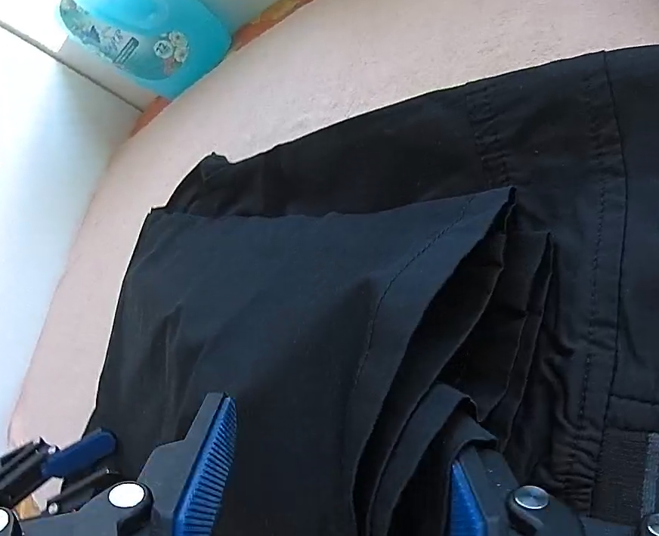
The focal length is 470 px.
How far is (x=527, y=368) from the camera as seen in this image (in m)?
0.11

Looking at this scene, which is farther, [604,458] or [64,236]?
[64,236]

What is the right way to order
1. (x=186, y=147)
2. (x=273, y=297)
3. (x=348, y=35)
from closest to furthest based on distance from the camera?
(x=273, y=297) < (x=348, y=35) < (x=186, y=147)

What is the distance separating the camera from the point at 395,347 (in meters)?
0.11

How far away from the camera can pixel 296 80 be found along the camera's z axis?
32.4 cm

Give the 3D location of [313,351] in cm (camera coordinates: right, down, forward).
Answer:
(-0.5, 2.4, 13.3)

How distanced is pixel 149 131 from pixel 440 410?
60.2 centimetres

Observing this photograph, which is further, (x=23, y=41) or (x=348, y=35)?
(x=23, y=41)

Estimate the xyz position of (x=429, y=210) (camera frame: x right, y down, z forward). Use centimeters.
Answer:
(3.3, -1.9, 14.9)

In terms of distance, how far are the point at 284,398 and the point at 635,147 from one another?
126 mm

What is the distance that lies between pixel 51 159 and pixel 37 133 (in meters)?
0.05

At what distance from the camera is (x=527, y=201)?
132mm

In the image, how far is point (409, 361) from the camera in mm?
110

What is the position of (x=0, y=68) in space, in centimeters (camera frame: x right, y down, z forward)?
(-52.2, -32.7, 55.5)

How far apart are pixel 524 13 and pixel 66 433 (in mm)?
471

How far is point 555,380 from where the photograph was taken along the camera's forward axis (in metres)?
0.11

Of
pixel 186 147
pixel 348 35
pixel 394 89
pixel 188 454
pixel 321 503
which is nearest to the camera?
pixel 188 454

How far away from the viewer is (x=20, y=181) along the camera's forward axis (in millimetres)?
589

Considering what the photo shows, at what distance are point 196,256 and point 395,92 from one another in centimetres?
14.0

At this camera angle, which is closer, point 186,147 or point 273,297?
point 273,297

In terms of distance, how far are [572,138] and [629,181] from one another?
22 mm

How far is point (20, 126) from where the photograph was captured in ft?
1.93

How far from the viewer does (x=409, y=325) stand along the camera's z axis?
0.362 ft
